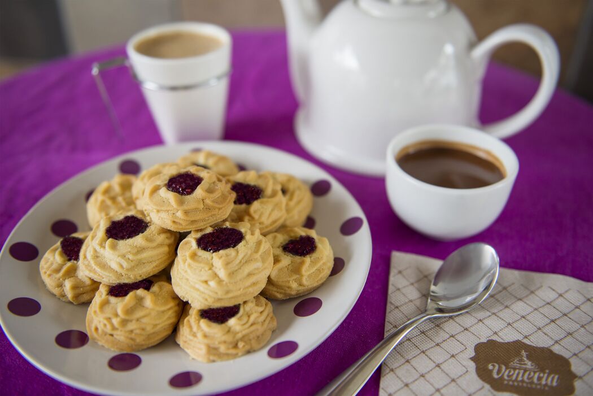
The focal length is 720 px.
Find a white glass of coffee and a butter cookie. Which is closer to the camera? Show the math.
White glass of coffee: pixel (181, 77), depth ≈ 44.6 cm
Butter cookie: pixel (222, 265), depth ≈ 33.1 cm
Depths: 33.1 < 44.6
Closer: butter cookie
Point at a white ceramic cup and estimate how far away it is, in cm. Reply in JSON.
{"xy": [445, 200], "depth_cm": 37.3}
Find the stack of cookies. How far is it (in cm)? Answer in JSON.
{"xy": [196, 266], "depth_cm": 33.4}
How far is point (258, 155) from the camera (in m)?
0.435
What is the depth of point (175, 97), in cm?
45.5
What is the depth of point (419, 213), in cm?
38.6
